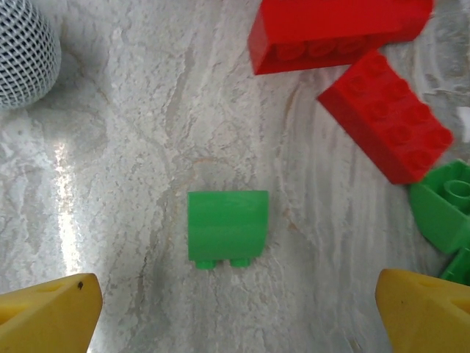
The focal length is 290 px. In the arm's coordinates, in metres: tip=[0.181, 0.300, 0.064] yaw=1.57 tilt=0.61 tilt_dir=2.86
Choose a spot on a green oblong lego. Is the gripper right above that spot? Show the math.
Green oblong lego: at (228, 220)
Where the gripper would land: (221, 263)
Error right in the picture ~ -0.001 m
Error up in the picture ~ 0.021 m
Picture right, in the arm's axes = (cos(yaw), sin(yaw)) = (cos(1.57), sin(1.57)) = (0.001, 1.000)
Picture up, in the arm's axes = (-sin(yaw), cos(yaw)) = (-1.000, 0.001)
Move = error right * picture right + error up * picture up = -0.001 * (0.001, 1.000) + 0.021 * (-1.000, 0.001) = (-0.021, -0.001) m
Goal = tip + move = (0.181, 0.300) + (-0.021, -0.001) = (0.160, 0.299) m
Distance to move = sqrt((-0.021)**2 + (-0.001)**2) = 0.021 m
Lined up (within 0.02 m)? 0.021 >= 0.02, so no
